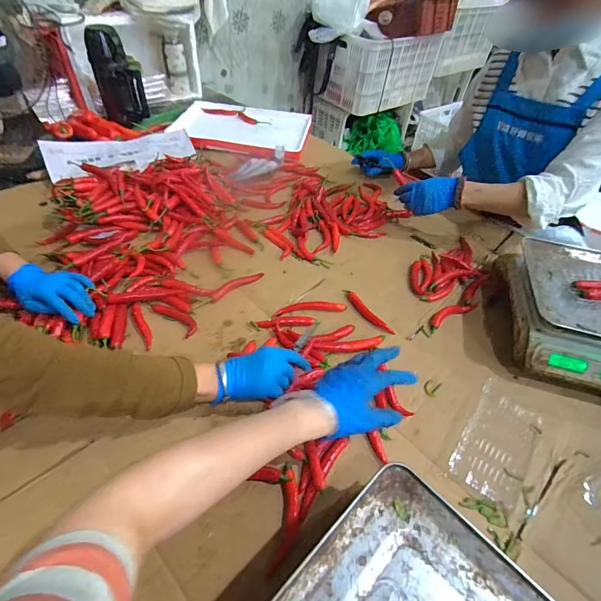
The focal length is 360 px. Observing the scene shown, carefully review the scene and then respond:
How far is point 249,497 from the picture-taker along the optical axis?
48.0cm

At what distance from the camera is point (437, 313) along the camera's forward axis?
0.72 m

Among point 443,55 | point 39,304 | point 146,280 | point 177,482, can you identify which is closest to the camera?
point 177,482

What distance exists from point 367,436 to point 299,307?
0.27 m

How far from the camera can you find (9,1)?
970mm

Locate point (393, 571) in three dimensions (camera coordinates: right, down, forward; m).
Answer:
(0.093, 0.273, 0.358)

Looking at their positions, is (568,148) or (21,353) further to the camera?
(568,148)

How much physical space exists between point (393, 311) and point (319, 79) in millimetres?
1710

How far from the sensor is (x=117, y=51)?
1.10m

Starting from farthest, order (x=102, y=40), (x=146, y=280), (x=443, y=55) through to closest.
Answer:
(x=443, y=55) → (x=102, y=40) → (x=146, y=280)

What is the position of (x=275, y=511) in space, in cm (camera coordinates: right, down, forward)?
(-3.3, 27.8, 46.9)

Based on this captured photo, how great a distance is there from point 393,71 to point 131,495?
7.101 ft

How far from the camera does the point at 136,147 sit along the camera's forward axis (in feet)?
3.43

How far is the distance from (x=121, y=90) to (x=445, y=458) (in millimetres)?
1369

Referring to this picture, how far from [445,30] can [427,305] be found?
6.323 feet

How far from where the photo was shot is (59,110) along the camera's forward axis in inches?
46.16

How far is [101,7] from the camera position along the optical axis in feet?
3.87

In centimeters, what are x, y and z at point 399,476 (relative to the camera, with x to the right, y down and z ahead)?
(11.4, 20.3, 41.2)

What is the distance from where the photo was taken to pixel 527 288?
2.159 ft

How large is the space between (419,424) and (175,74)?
5.181 feet

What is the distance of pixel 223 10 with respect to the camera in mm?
1505

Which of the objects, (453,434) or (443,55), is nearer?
(453,434)

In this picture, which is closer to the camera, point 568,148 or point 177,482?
point 177,482
